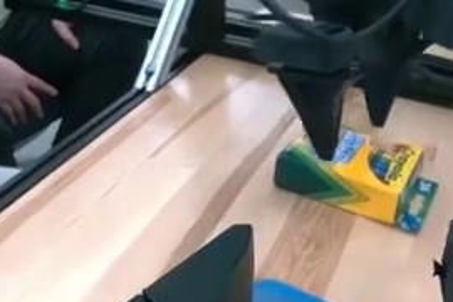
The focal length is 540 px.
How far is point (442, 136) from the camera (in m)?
0.513
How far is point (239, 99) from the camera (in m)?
0.540
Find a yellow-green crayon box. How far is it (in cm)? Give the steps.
Location: (368, 182)
Endpoints: (288, 146), (434, 196)
Apparent span = sqrt((434 - 288)^2 + (196 - 146)^2) = 154 px
Real span: about 12.2 cm
Distance = focal length * real span / apparent span = 540 * 12.2 / 154 = 42.8 cm
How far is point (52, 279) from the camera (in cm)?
33.2
